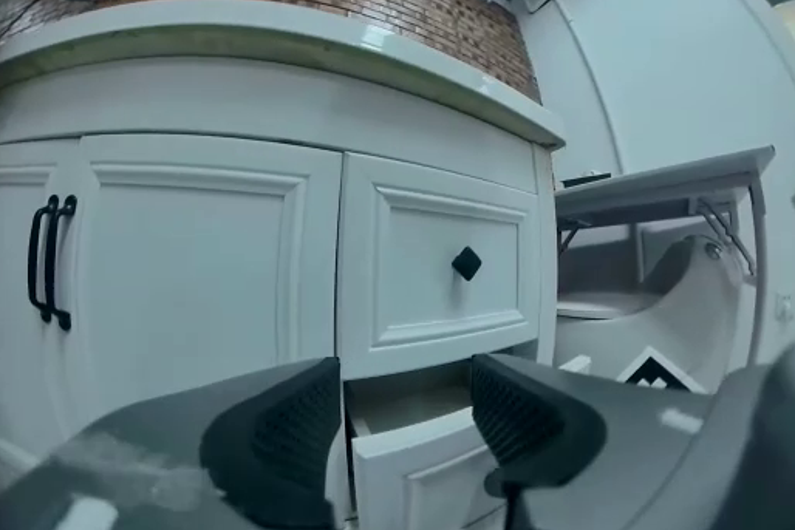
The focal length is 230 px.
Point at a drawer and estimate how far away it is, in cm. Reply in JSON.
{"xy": [407, 311], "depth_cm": 22.8}
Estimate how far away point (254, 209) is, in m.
0.180
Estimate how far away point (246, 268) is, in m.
0.173
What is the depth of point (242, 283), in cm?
17.1
